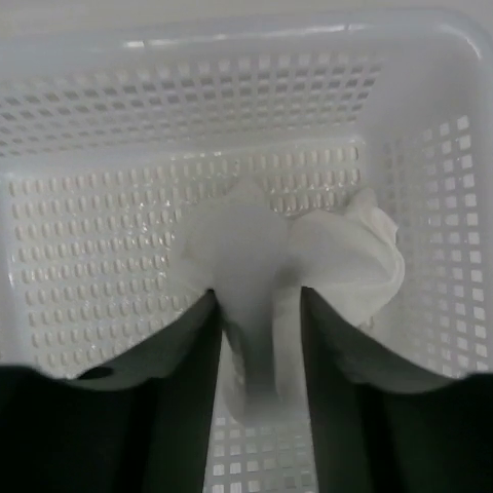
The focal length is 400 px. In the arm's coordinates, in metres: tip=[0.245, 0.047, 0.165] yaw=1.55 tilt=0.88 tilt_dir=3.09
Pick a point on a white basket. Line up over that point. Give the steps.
White basket: pixel (80, 144)
Spot straight below the gripper: (259, 297)
Gap right in the image ≈ -0.117 m
Gap up in the image ≈ 0.089 m
Image right, in the arm's axes = (cos(yaw), sin(yaw)) = (cos(1.55), sin(1.55)) = (0.021, 1.000)
Image up, in the arm's axes = (-sin(yaw), cos(yaw)) = (-1.000, 0.021)
Move = gap right × image right + gap up × image up = -0.117 × (0.021, 1.000) + 0.089 × (-1.000, 0.021) = (-0.091, -0.115) m
New position = tip + move = (0.245, 0.047) + (-0.091, -0.115) = (0.154, -0.068) m
Length of the move = √((-0.091)² + (-0.115)²) = 0.147 m
Lined up before moving (within 0.02 m)? 0.147 ≥ 0.02, so no
